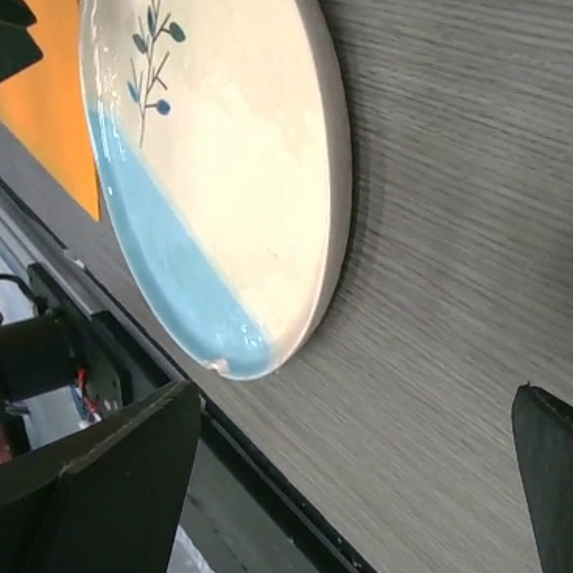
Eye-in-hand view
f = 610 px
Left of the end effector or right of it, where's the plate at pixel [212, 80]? For alignment with the plate at pixel [212, 80], the direction of travel is left.
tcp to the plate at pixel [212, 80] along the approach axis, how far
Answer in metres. The approach depth from the fingertips to the plate at pixel [212, 80] is about 0.15 metres.
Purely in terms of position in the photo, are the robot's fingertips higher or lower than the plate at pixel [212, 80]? In the photo, the robot's fingertips appear lower than the plate at pixel [212, 80].
